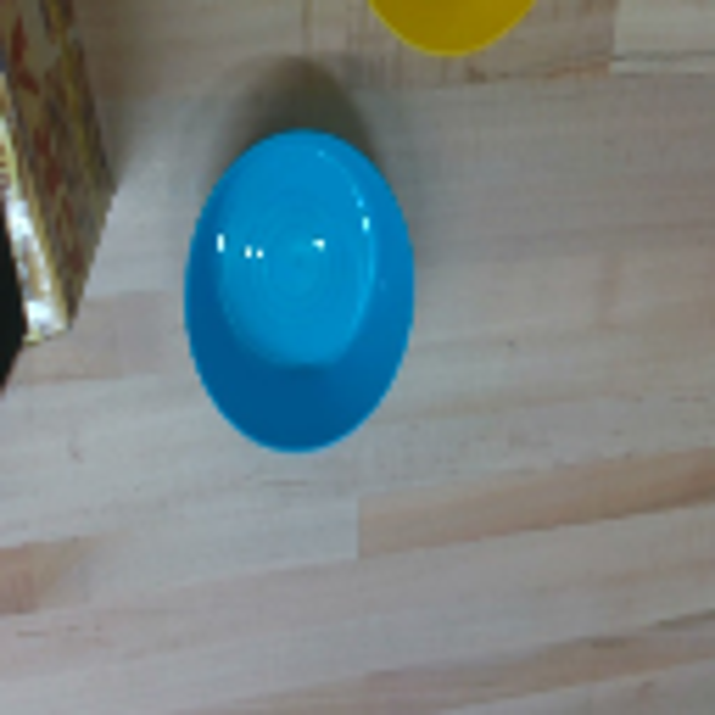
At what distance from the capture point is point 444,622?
0.50 m

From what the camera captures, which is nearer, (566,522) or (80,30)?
(80,30)

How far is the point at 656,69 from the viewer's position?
0.41 meters

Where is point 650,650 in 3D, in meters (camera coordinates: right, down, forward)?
(0.234, 0.177, 0.557)

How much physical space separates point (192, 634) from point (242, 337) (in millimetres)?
164

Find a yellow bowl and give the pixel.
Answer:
[455, 19]

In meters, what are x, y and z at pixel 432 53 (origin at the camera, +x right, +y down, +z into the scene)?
(0.039, -0.119, 0.363)

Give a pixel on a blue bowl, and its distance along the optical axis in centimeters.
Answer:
(298, 293), 40.7 centimeters

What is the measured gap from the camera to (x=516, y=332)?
44.6 cm

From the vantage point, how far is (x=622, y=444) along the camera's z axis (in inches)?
19.22

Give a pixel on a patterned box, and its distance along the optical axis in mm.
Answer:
(53,153), 276 mm

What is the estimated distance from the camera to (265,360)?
1.329 ft

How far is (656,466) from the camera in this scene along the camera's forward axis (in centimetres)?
50.2

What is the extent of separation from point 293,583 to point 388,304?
165mm

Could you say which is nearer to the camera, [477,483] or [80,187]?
[80,187]

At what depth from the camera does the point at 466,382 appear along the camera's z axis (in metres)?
0.45

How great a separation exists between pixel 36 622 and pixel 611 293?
15.70 inches

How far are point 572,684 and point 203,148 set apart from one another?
16.11 inches

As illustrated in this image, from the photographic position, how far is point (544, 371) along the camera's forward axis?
0.46 metres
